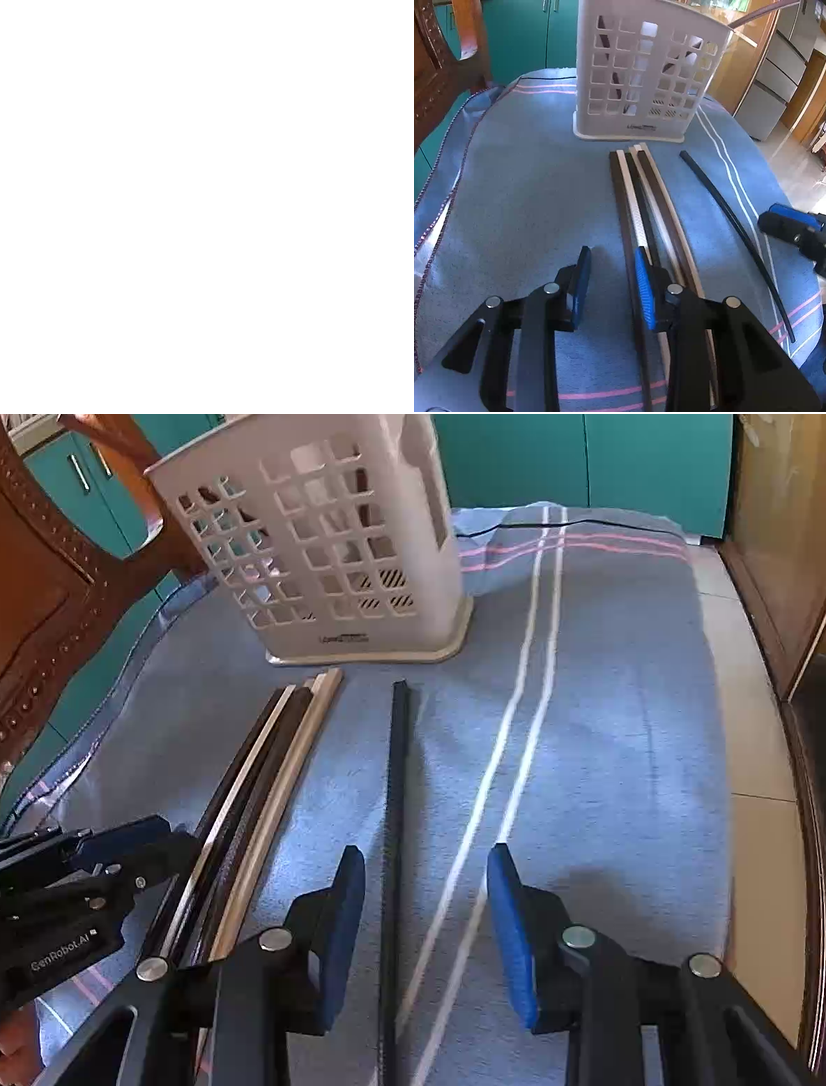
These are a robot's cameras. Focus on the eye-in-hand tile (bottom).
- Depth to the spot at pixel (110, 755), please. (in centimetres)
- Approximately 24.5 cm
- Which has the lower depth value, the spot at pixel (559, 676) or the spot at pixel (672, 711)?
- The spot at pixel (672, 711)
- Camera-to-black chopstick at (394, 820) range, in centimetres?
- Approximately 16.8 cm
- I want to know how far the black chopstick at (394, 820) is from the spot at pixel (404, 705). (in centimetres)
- Approximately 6.1 cm
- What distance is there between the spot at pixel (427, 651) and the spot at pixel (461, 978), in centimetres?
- Approximately 16.3 cm
